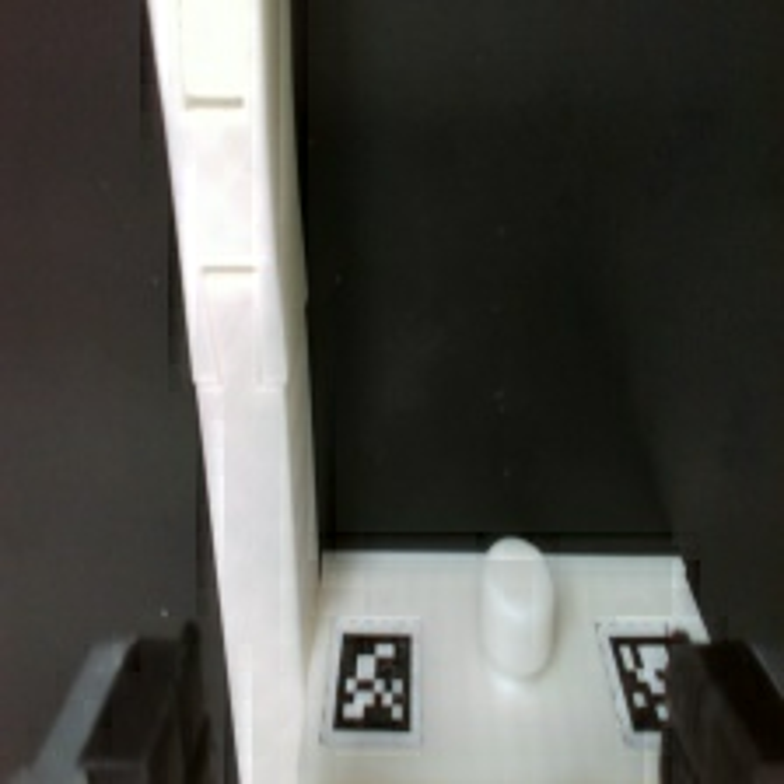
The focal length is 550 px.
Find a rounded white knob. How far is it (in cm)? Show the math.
Pixel: (519, 593)
Edges: (481, 609), (554, 609)
Span in the image = 554 - 481 = 73 px
Real span ≈ 2.0 cm
Distance from the camera = focal length × real span / span in the image = 550 × 2.0 / 73 = 15.1 cm
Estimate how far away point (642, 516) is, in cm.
17.0
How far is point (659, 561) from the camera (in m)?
0.17
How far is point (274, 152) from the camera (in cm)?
12.0
